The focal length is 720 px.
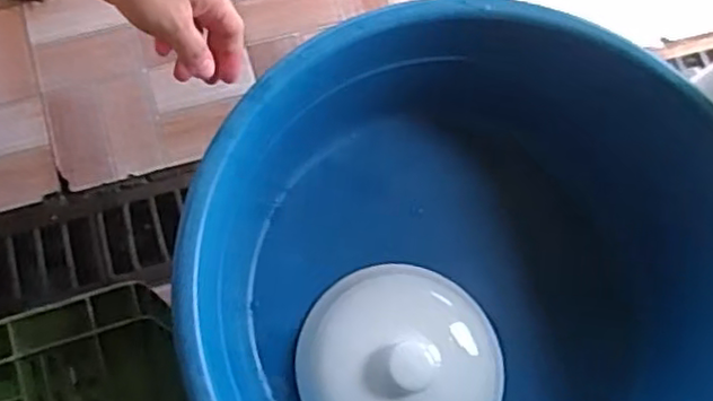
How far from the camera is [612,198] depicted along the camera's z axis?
714 mm

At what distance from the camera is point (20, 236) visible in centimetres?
119.7

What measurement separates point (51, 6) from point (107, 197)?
0.381m

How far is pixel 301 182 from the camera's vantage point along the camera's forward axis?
0.738 meters

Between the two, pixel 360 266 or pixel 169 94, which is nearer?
pixel 360 266

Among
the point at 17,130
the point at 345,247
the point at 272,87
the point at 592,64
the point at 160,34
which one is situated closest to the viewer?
the point at 160,34

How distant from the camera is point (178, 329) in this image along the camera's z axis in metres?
0.547

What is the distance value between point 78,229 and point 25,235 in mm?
91

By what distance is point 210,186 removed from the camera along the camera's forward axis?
1.869 feet

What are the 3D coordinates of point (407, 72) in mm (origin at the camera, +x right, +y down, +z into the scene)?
(47, -123, 699)

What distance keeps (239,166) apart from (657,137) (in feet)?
1.219

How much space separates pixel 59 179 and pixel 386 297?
0.768m

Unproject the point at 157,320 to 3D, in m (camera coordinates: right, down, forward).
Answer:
(-0.177, 0.106, 0.623)

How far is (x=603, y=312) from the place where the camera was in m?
0.722

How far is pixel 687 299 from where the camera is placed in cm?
68.4

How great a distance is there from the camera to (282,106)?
63.2cm

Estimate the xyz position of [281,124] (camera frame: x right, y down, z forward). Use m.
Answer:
(-0.070, -0.069, 0.648)

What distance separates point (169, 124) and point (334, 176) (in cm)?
62.6

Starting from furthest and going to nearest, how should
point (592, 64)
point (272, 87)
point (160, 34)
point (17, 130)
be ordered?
point (17, 130)
point (592, 64)
point (272, 87)
point (160, 34)

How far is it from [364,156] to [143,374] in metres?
0.310

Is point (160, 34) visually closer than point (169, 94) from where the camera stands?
Yes

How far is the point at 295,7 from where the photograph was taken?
1346mm

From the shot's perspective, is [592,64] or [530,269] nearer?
[592,64]
